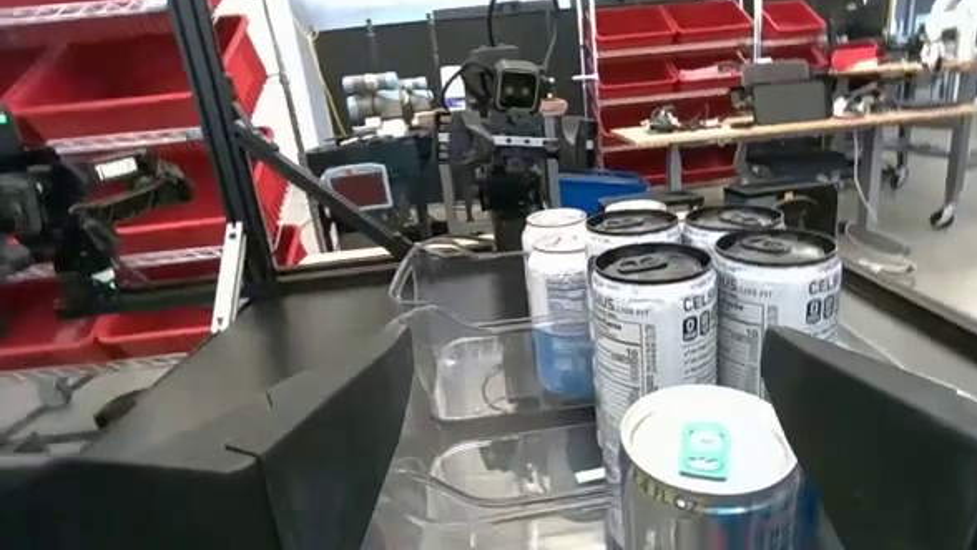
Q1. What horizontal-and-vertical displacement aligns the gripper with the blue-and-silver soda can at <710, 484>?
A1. Right by 1.5 inches and down by 2.1 inches

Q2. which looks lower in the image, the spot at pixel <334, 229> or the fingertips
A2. The fingertips

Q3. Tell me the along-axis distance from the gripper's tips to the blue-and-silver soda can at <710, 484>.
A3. 0.7 inches

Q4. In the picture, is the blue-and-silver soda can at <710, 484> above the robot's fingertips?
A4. No

